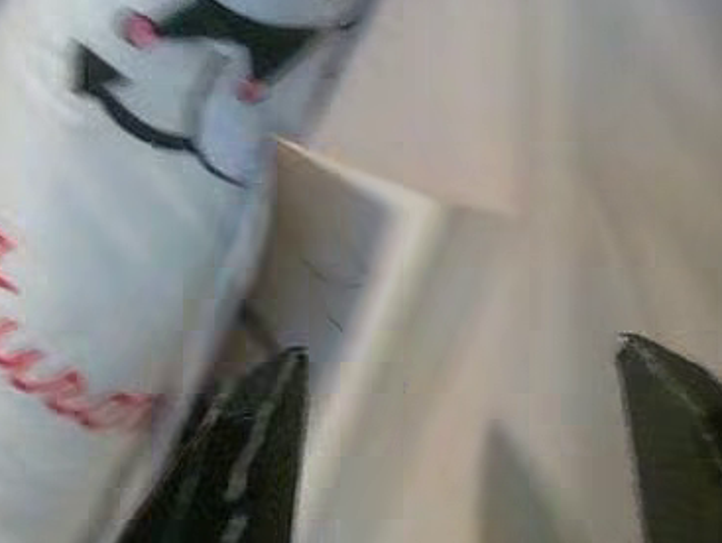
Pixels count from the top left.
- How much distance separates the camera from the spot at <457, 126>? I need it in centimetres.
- 19.3 cm.
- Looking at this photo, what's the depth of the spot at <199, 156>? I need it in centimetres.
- 28.9 cm.
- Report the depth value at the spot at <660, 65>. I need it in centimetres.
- 17.9 cm.
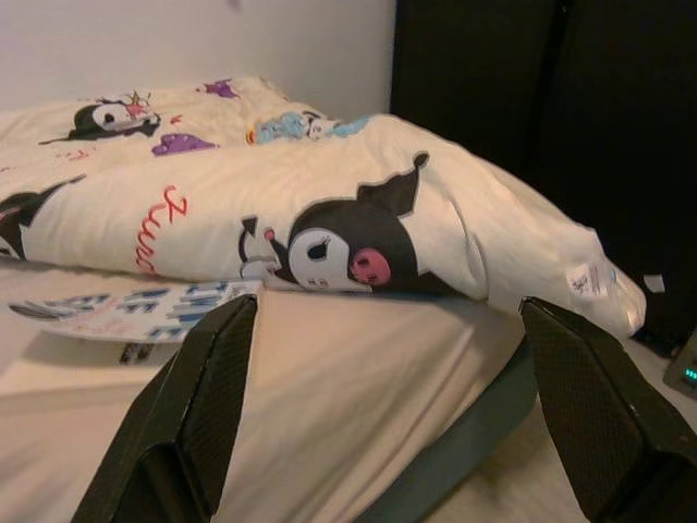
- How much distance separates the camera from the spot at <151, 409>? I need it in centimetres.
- 7.1 cm.
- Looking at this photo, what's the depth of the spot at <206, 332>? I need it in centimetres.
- 8.7 cm.
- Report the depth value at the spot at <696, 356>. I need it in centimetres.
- 90.6 cm.
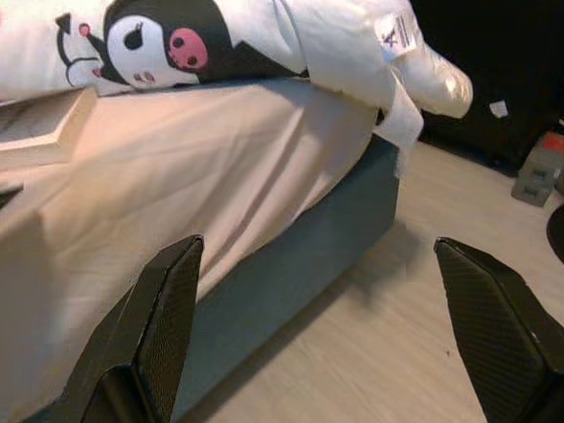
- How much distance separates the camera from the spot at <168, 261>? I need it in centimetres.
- 8.9 cm.
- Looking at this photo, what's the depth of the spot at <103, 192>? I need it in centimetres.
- 30.7 cm.
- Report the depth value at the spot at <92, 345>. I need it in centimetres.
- 7.0 cm.
